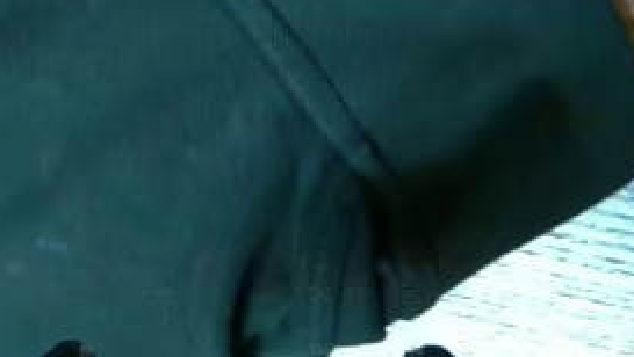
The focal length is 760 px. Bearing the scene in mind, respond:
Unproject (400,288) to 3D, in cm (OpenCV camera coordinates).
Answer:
(2.1, 2.8, 19.9)

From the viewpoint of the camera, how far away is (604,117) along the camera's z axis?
174 mm

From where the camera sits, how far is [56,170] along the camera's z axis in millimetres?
209

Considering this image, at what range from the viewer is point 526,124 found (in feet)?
0.587

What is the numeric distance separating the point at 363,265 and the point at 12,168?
0.104 m

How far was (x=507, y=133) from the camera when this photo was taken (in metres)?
0.181

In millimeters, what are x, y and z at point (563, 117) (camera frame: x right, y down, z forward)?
(55, -14, 176)

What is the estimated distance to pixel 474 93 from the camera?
17.9cm

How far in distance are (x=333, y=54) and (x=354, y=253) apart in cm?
5.2

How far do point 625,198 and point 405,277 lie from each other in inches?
2.18

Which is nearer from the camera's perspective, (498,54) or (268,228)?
(498,54)

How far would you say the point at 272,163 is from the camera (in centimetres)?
19.4

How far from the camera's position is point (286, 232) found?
0.654 feet

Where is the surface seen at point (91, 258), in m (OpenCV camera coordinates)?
(-0.065, 0.023, 0.216)

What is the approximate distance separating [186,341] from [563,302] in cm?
10.1

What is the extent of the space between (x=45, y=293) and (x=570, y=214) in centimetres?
15.0

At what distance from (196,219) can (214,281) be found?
1.8 centimetres

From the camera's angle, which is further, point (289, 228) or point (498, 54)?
point (289, 228)

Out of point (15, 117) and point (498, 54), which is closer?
point (498, 54)

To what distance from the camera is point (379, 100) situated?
184 mm

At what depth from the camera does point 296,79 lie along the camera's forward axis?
185 millimetres
